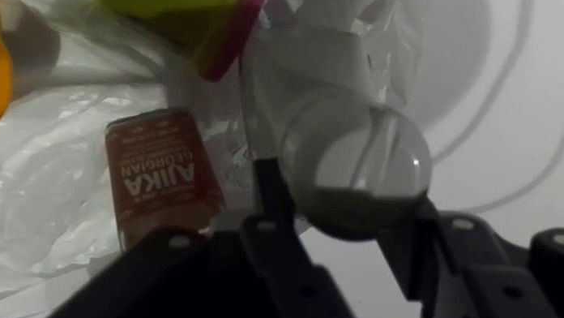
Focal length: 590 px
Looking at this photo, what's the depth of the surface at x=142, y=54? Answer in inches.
9.9 inches.
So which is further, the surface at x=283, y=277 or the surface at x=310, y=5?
The surface at x=310, y=5.
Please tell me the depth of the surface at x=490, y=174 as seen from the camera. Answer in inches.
15.1 inches.
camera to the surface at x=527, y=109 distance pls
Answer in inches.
14.1 inches.
